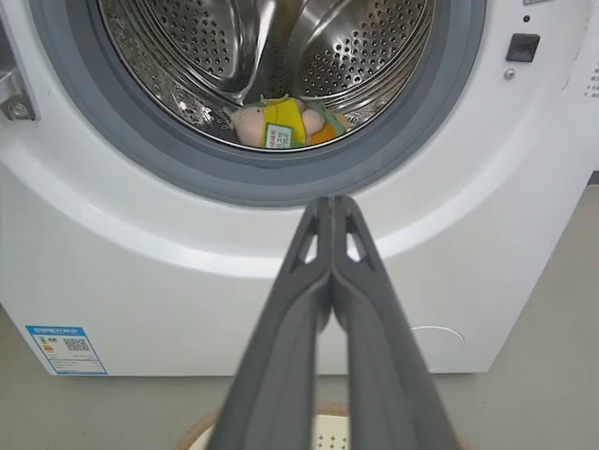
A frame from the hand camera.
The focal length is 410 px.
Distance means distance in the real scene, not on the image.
Judging from the image, how far is point (128, 316) from point (89, 322)? A rough figure will do.
Answer:
5 cm
Tell me the distance from the viewpoint to point (524, 433). A rough figure will do.
Answer:
55 cm
Point (185, 390) and point (128, 316): which one is nearer to the camera?
Answer:
point (128, 316)
How far back from the lens is point (304, 165)? A rough figure will do.
Answer:
43 cm
